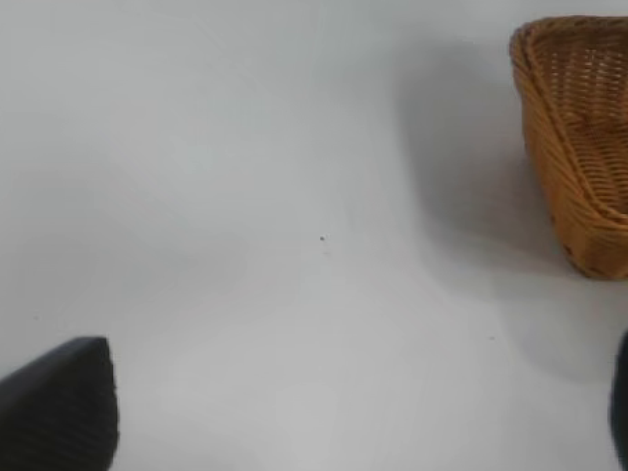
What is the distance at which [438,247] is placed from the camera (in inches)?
18.44

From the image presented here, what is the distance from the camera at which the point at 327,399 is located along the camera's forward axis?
404mm

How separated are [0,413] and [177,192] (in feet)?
1.33

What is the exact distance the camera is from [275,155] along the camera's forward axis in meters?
0.52

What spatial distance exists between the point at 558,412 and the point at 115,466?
24.6 centimetres

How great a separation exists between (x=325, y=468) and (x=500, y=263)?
0.18 metres

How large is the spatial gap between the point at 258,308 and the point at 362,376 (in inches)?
3.02

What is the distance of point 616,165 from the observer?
19.55 inches

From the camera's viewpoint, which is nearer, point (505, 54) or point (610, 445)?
point (610, 445)

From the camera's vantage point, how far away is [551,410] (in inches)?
15.78

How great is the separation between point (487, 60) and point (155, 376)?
1.218 ft

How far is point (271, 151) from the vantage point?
0.52 m

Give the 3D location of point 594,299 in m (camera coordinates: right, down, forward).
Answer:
(0.180, 0.041, 0.445)

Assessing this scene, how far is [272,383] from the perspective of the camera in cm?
40.9

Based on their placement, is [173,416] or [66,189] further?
[66,189]

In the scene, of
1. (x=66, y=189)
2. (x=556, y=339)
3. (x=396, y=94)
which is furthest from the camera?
(x=396, y=94)

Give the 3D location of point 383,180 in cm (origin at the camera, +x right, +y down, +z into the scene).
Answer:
(4.9, -3.9, 50.3)

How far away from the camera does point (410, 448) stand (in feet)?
1.27

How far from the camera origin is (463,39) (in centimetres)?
60.3

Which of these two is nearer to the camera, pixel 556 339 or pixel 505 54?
pixel 556 339

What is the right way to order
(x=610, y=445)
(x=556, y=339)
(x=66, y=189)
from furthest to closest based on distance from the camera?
(x=66, y=189) → (x=556, y=339) → (x=610, y=445)

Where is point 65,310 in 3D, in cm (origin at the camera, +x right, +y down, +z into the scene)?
(-14.7, 4.5, 43.7)

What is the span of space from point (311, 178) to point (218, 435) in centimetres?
19.2
